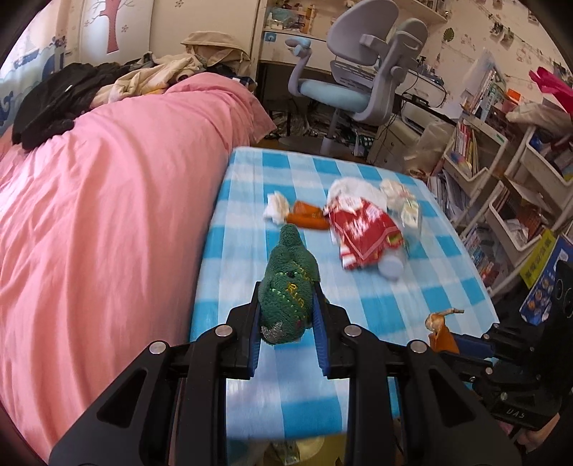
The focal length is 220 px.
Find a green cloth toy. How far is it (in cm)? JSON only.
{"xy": [285, 290], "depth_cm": 9.6}
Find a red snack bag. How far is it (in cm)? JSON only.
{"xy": [365, 230], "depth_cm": 29.4}
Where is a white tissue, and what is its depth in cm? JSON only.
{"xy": [277, 209], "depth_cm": 31.5}
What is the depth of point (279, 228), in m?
0.311
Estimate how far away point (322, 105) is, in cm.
143.7
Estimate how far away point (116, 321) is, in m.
0.141
